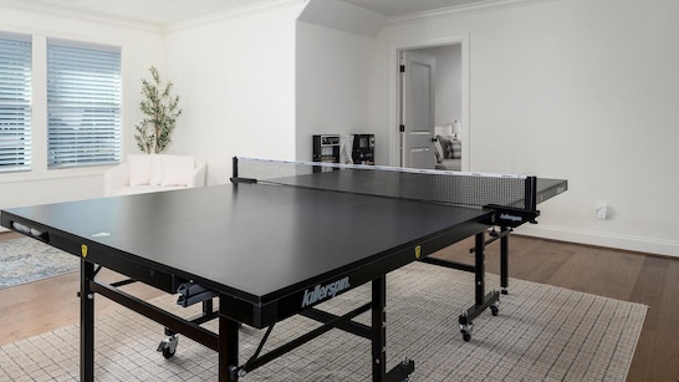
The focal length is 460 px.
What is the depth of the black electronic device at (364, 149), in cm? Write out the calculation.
Edge pixels: (362, 133), (363, 164)
Real span: about 37.0 cm
Span in pixels = sqrt((363 - 362)^2 + (164 - 133)^2) = 31 px
Distance = focal length * real span / span in pixels = 460 * 37.0 / 31 = 549.0 cm
